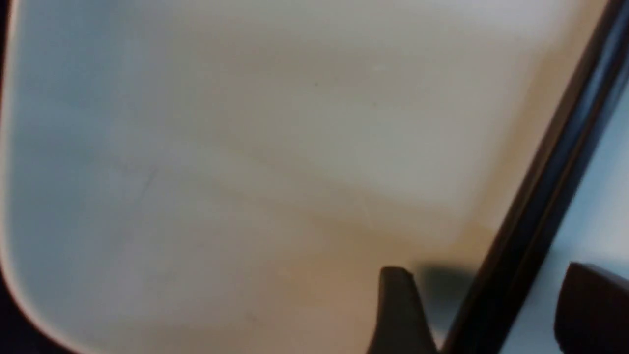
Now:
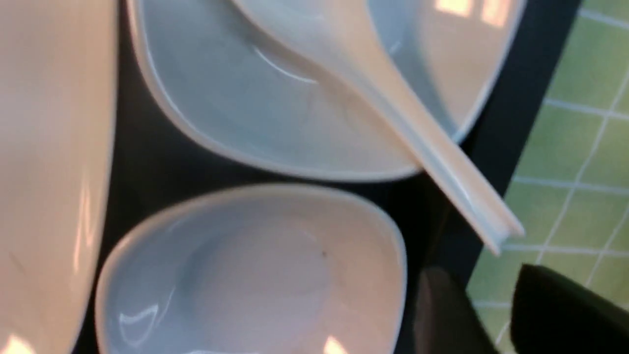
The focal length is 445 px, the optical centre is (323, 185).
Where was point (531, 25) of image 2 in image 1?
out of view
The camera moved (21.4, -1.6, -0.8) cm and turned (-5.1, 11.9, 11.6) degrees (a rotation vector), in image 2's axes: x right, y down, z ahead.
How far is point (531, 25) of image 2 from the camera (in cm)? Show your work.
Match in image 1: out of view, so can't triangulate
Estimated depth ≈ 16.7 cm
